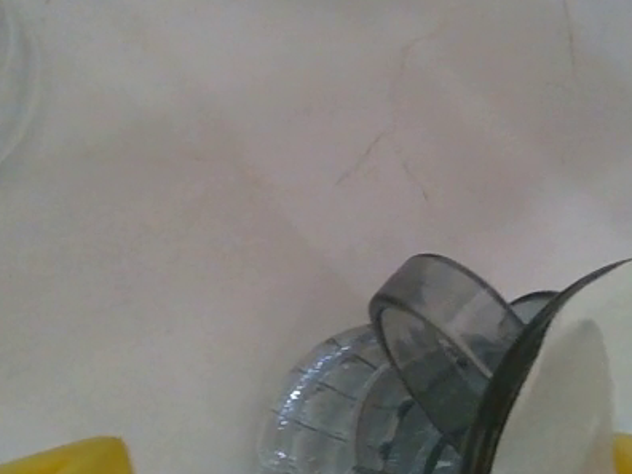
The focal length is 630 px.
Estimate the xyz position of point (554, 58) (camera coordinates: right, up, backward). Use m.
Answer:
(0.133, 0.099, -0.341)

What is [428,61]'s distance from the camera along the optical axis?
31.7cm

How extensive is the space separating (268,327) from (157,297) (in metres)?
0.05

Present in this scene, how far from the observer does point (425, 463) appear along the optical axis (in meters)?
0.16

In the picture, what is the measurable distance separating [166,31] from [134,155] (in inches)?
2.40

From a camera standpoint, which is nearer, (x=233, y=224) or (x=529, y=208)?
(x=233, y=224)

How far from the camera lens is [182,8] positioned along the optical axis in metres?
0.29

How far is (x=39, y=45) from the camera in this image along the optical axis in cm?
26.5

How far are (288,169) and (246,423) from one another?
0.11 meters

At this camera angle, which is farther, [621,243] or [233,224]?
[621,243]

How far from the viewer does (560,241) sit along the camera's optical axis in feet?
1.03

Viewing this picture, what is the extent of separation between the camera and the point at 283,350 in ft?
0.86

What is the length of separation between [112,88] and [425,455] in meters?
0.20

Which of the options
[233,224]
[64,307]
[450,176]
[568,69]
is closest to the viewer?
[64,307]

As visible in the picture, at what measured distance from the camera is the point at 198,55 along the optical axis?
0.28 meters

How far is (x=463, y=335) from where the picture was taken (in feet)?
0.38

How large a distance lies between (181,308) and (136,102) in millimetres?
90

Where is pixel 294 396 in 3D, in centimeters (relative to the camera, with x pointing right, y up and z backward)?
(-0.8, -6.5, -25.5)

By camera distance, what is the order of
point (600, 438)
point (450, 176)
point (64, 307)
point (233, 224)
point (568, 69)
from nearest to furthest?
1. point (600, 438)
2. point (64, 307)
3. point (233, 224)
4. point (450, 176)
5. point (568, 69)

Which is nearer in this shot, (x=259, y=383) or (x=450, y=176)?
(x=259, y=383)

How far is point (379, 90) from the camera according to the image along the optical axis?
1.001 ft

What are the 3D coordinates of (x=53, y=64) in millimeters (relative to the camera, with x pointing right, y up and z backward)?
(-109, 72, -265)

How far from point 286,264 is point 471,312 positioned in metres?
0.16
